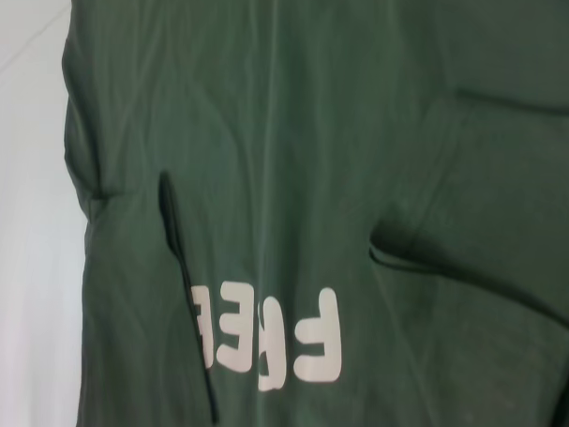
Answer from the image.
**please estimate depth for the shirt located at 336,124
I need it in millimeters. Format: JSON**
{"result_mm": 296}

**what depth is pixel 283,352 at
I need it in millimeters. Format: JSON**
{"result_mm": 309}

**From the camera, how far is pixel 381,125 (millimeters)? Format: JSON**
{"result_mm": 274}

**Can you see whether pixel 433,117 or pixel 22,55 is farther from the camera? Format: JSON**
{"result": "pixel 22,55"}

**Work out how far pixel 503,52 is from the camera's viewpoint. I need it in millimeters. Format: JSON**
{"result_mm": 230}

**At what distance from the camera does pixel 170,165 appear (millimeters)? Format: JSON**
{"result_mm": 418}

**From where this photo was taken, how far away is pixel 88,412 (millimeters)? Format: JSON**
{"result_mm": 466}

